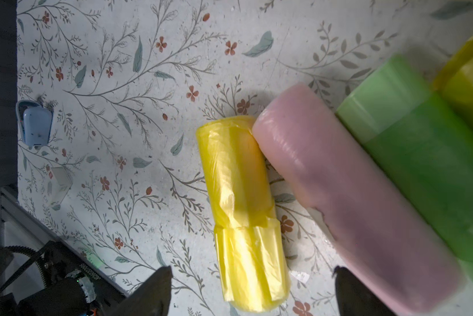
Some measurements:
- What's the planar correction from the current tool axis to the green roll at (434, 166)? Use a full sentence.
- The in-plane displacement from the gripper axis to the green roll at (434, 166) amounts to 9.2 centimetres to the right and 4.4 centimetres up.
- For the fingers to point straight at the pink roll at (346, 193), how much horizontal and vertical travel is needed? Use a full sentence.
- The alignment correction needed for the pink roll at (346, 193) in the gripper's own frame is 5.2 centimetres to the right and 2.6 centimetres up.
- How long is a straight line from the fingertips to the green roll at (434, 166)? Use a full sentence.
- The Euclidean distance from the gripper fingertips to the green roll at (434, 166) is 10.6 centimetres.
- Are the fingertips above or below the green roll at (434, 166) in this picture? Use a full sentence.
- In the picture, the fingertips are below the green roll at (434, 166).
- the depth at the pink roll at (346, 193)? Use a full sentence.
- The depth of the pink roll at (346, 193) is 11.2 centimetres.
